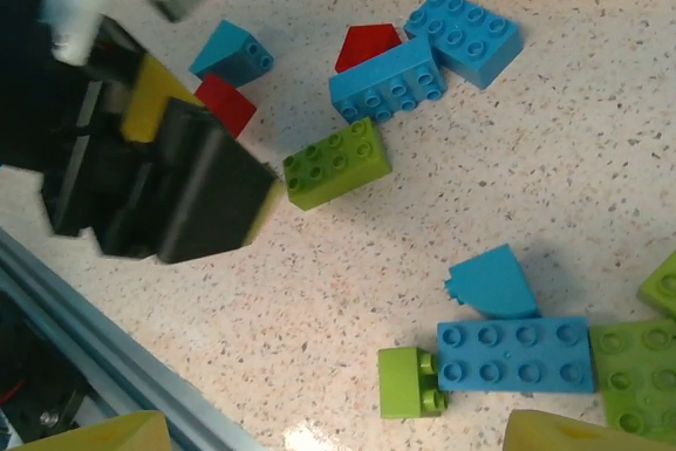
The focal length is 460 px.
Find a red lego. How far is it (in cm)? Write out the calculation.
Location: (367, 41)
Edges: (340, 52), (392, 26)
Size in the image = sqrt((392 - 340)^2 + (52 - 26)^2) = 58 px
Real size ≈ 3.6 cm
Depth = focal length * real size / size in the image = 460 * 3.6 / 58 = 28.6 cm
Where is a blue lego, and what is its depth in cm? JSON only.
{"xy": [476, 42], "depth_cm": 24.7}
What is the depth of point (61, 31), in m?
0.160
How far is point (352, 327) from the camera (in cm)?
26.2
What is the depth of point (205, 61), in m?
0.348
